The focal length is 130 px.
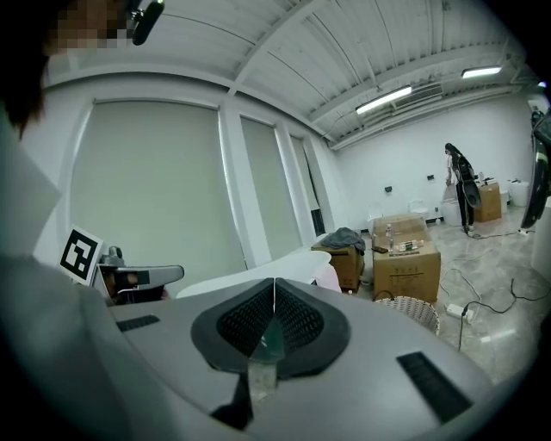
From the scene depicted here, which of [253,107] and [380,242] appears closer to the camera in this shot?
[380,242]

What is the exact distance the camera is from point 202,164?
1190 mm

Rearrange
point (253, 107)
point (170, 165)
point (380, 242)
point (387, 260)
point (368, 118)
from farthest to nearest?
point (368, 118)
point (253, 107)
point (380, 242)
point (170, 165)
point (387, 260)

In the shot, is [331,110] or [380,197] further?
[380,197]

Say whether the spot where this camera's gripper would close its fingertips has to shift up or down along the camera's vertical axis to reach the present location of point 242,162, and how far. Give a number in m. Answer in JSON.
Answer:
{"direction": "up", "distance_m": 0.636}

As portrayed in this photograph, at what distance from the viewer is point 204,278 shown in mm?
1024

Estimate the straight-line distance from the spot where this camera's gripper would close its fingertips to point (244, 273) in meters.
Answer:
1.084

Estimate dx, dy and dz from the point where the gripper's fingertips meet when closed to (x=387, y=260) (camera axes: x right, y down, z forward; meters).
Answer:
(0.861, 0.282, 0.698)

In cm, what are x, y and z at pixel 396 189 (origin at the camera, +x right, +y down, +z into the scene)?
(287.9, -66.3, 247.6)

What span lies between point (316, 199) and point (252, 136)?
65.01 inches

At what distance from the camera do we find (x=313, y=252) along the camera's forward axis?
1337 mm

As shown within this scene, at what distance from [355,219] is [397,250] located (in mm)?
2696

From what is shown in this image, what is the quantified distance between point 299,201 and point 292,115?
1.585 m

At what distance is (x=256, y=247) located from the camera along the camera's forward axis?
4.055 ft

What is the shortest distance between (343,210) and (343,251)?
79.79 inches

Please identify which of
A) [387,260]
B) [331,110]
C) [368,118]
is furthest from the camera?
[368,118]

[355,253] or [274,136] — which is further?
[274,136]

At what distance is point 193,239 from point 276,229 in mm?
975

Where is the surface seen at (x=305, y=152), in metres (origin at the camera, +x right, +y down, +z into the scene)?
(0.594, -1.379, 2.595)

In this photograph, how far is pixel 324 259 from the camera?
1.182 m

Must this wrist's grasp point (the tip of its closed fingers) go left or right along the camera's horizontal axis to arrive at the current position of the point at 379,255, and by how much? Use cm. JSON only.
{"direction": "right", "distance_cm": 85.6}

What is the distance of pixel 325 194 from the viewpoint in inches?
96.83

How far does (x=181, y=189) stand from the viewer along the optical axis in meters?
1.022

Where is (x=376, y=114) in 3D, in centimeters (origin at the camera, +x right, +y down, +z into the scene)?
(231.5, -239.0, 212.5)

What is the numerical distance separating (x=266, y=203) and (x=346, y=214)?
2.276 metres

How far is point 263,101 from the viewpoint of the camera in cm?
156.0

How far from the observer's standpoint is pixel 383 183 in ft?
8.765
